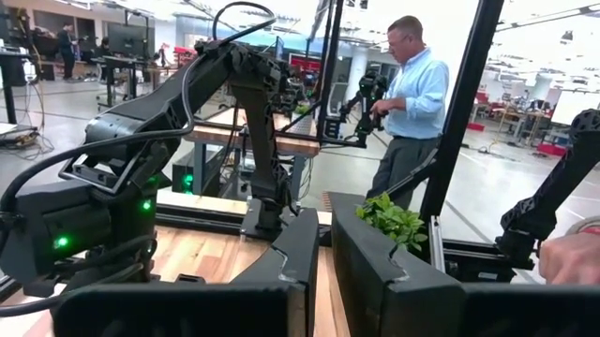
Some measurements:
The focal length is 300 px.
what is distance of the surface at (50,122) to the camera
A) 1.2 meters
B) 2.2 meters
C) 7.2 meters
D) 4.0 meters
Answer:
D
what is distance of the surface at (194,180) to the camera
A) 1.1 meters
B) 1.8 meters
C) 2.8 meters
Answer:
B
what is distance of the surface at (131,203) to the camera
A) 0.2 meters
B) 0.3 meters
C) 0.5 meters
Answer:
B
